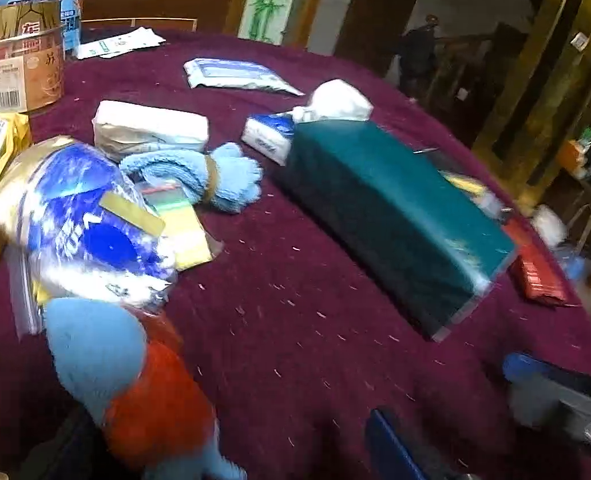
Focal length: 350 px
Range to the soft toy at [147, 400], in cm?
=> 8.4cm
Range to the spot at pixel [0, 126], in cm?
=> 14.1cm
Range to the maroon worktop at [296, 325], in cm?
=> 16.3cm
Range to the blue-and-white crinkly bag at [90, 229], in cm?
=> 10.8cm
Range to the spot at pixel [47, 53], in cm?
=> 21.8cm
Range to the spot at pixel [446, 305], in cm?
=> 17.1cm
